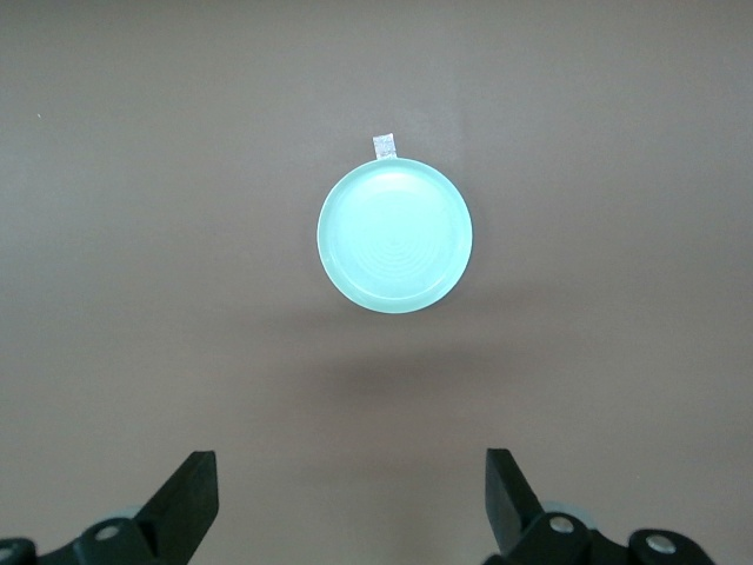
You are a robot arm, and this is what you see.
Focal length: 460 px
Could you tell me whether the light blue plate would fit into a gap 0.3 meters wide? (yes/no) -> yes
